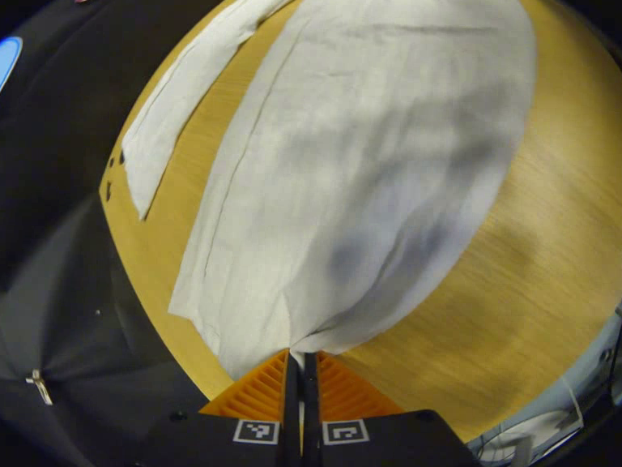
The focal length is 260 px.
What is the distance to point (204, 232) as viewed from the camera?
19.4 cm

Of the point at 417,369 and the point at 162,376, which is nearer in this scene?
the point at 417,369

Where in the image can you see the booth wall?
(27,207)

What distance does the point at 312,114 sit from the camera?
0.478 ft

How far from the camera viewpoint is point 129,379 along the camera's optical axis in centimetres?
40.5

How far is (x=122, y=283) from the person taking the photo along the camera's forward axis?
1.762 ft

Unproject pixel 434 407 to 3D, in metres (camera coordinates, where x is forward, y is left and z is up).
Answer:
(0.093, -0.064, -0.100)

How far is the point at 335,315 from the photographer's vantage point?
12.1 cm

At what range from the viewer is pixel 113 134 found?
0.43 meters

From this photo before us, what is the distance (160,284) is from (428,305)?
0.26 metres

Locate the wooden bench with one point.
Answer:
(564, 247)

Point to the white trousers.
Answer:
(368,143)

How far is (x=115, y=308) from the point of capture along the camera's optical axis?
493 millimetres

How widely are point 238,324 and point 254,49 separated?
0.30 metres

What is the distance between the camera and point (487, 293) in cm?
9.2

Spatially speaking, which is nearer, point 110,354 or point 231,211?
point 231,211

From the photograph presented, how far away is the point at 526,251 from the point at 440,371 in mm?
74

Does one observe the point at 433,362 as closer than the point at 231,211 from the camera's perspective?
Yes

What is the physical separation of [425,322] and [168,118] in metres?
0.38

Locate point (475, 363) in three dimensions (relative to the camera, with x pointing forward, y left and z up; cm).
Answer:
(8.8, -7.7, -6.8)
